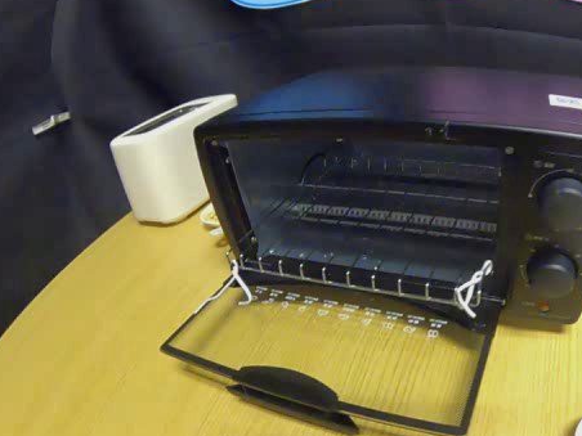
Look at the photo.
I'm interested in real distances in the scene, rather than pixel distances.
Kindly provide the distance between pixel (471, 57) and pixel (553, 344).
0.568 m.
Check whether the distance from the camera to pixel (466, 311) exceeds 0.1 m.
Yes.
Could you tell me how far apart pixel (540, 338) and pixel (337, 228) really are?
0.242 m.
Compute the depth of pixel (164, 115) in camera coordinates.
0.675 m.
which is nearer, pixel (337, 228) or pixel (553, 344)
Pixel (553, 344).
